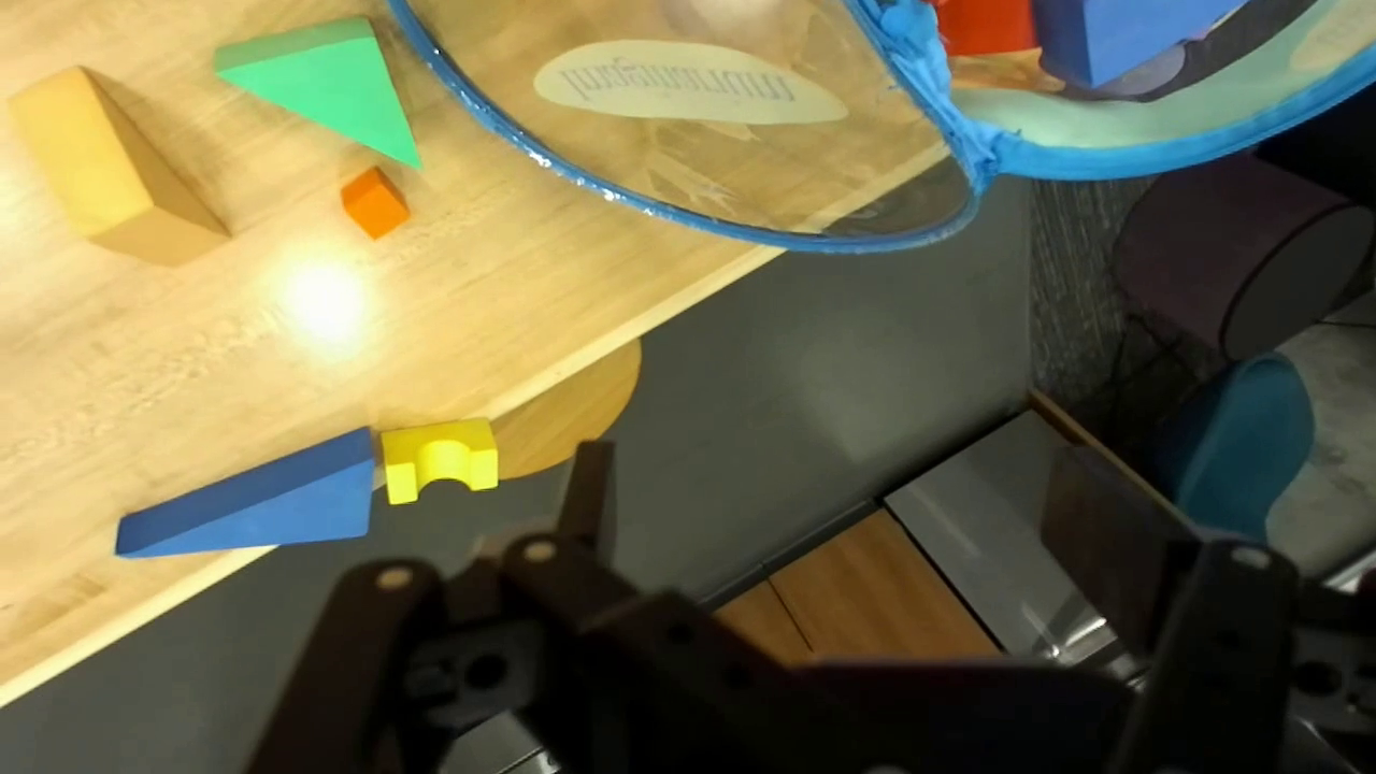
the small orange cube width: 1.2 inches
the table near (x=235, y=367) depth (from camera): 19.0 inches
